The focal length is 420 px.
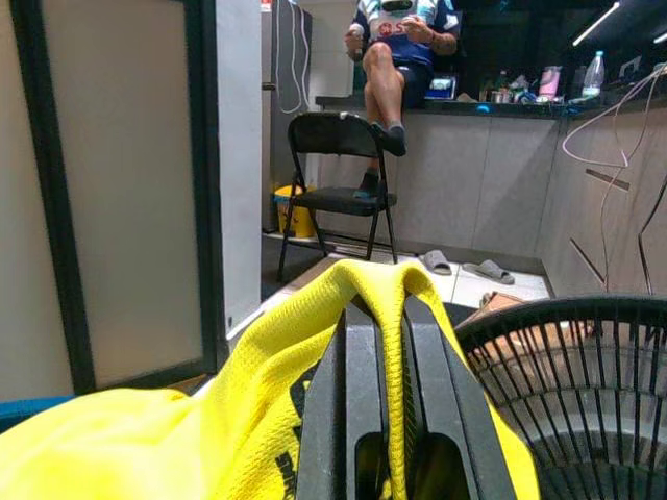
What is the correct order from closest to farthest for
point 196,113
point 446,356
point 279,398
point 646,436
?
point 446,356, point 279,398, point 646,436, point 196,113

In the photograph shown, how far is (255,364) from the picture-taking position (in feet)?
0.420

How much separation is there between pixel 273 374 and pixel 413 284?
48 mm

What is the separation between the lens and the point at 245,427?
4.42 inches

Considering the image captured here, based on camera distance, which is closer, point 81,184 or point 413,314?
point 413,314

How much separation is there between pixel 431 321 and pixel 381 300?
12 millimetres

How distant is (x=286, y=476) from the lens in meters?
0.092

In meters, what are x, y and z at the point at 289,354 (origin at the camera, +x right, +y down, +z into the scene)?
(-0.013, 0.031, 0.121)

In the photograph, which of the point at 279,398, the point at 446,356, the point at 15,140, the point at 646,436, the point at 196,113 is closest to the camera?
the point at 446,356

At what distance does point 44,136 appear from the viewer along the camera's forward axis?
0.802m

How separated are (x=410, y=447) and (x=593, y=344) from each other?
227mm

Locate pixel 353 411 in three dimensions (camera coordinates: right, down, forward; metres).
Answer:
(0.003, 0.027, 0.069)

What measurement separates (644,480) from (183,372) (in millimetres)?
1082

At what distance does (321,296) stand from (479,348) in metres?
0.202

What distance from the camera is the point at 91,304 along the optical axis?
3.093 feet

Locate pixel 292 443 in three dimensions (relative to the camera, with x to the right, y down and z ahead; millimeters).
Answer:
(-10, 45, 96)

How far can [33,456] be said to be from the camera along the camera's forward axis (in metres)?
0.172

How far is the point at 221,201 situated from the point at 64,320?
44.2 centimetres

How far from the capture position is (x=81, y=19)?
0.807 m

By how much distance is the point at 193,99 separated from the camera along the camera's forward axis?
0.979 metres

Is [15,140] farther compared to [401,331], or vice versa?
[15,140]

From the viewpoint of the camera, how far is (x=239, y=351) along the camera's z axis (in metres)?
0.133

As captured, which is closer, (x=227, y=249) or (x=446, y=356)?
(x=446, y=356)
